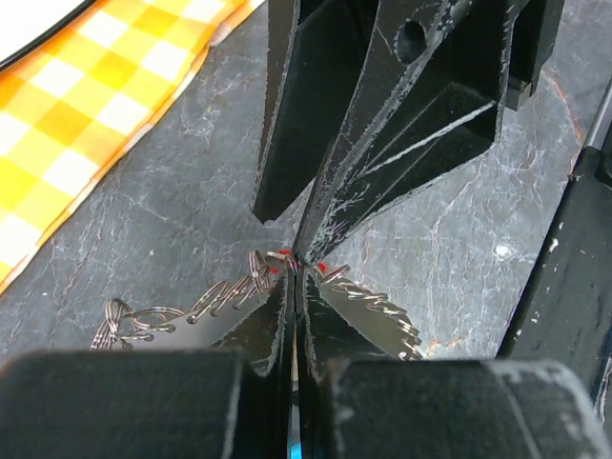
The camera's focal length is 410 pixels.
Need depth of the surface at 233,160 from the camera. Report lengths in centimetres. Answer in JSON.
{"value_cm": 27.7}
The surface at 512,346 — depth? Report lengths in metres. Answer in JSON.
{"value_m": 0.267}
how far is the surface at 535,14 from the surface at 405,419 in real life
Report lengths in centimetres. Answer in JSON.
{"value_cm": 12.3}
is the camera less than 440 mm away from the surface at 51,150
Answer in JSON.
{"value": true}
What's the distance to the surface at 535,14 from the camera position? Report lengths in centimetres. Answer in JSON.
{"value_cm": 11.2}
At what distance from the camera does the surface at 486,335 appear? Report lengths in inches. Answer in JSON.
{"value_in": 10.5}
